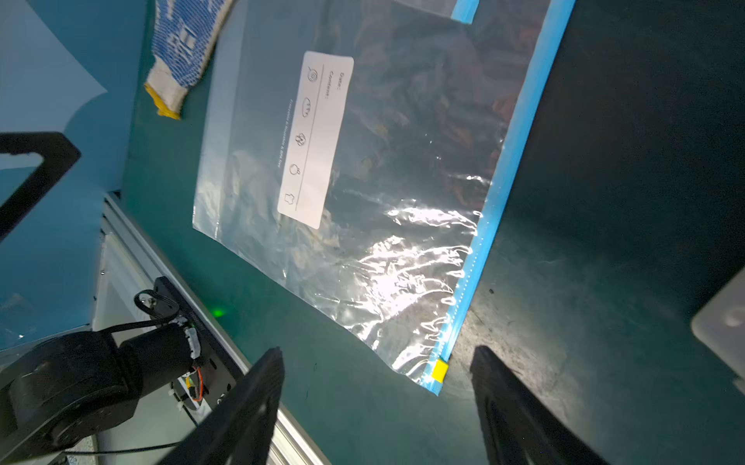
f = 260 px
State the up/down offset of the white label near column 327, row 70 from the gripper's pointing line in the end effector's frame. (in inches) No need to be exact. up: 4
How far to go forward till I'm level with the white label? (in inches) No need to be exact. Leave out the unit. 7
